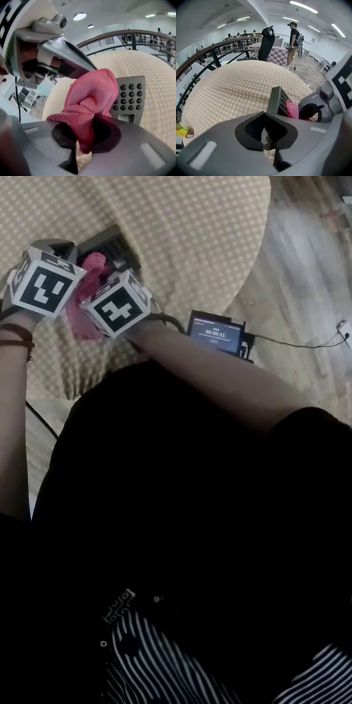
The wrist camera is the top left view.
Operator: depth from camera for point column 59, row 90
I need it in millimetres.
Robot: 421 millimetres.
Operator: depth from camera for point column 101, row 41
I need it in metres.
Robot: Looks like 5.034 metres.
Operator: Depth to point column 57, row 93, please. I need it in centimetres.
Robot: Maybe 40.8 centimetres.
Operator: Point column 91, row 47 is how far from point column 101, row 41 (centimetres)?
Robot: About 158.6 centimetres.
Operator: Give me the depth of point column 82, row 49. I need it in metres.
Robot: That's 6.372 metres.
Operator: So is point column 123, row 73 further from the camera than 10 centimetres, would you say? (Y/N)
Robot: Y.
